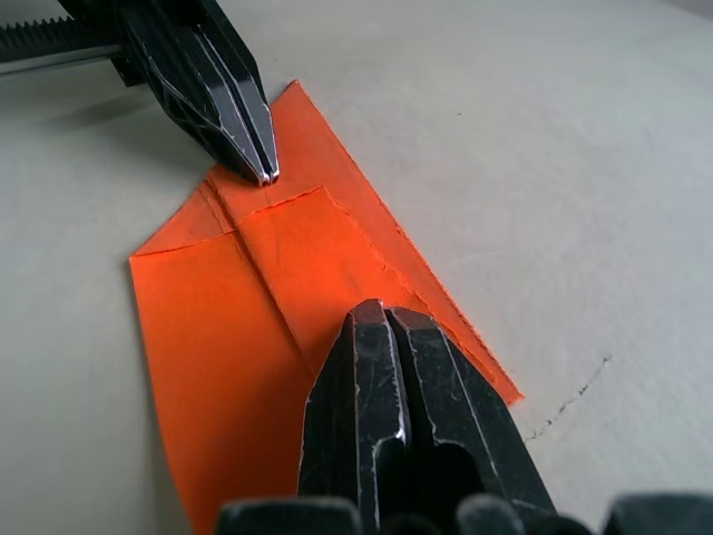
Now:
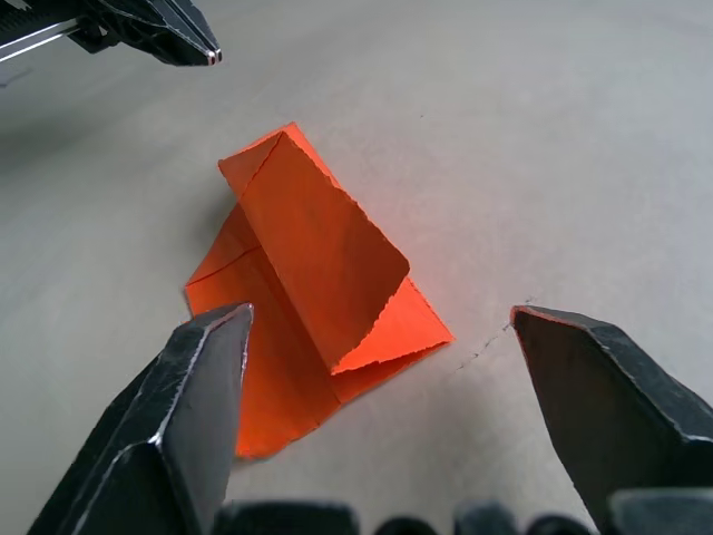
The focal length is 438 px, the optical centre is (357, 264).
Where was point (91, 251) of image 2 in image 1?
out of view
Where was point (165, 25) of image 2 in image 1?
moved
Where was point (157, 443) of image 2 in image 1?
on the gripper
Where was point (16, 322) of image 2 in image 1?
out of view
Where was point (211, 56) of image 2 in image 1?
moved
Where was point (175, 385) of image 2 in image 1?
on the gripper
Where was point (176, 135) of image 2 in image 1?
hidden
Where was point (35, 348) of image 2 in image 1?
out of view
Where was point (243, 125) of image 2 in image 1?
hidden
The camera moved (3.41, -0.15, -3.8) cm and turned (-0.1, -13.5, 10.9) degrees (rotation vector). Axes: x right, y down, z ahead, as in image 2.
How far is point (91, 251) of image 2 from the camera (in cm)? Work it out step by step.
In image 1: out of view, so can't triangulate
Depth by eye ≈ 19.3 cm
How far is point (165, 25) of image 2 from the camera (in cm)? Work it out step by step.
In image 1: it moved, so can't triangulate
Depth by eye ≈ 16.5 cm
